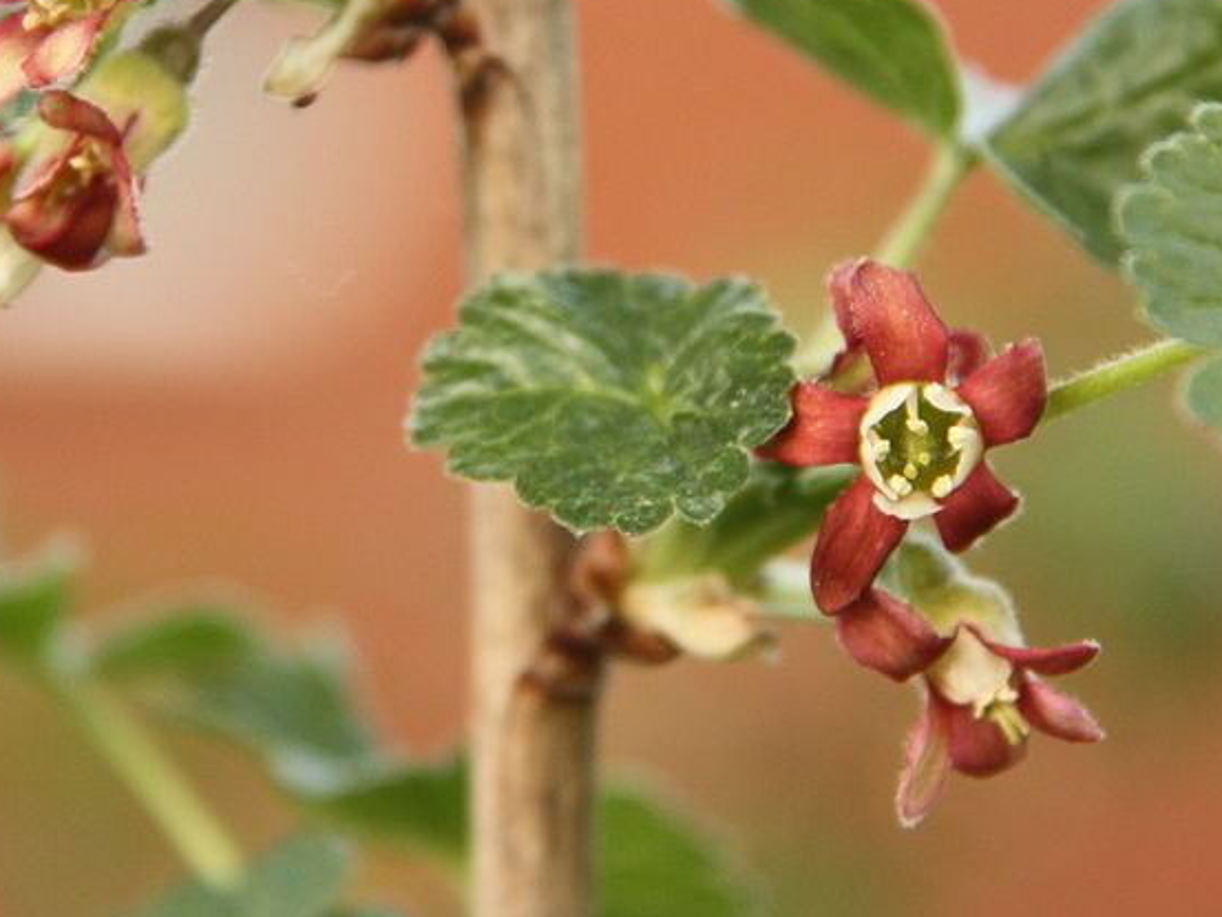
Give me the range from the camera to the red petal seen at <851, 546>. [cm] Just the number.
15.3
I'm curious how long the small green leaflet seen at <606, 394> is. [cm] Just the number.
2.0
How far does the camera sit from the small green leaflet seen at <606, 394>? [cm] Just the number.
16.9
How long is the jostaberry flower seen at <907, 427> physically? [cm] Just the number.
1.7
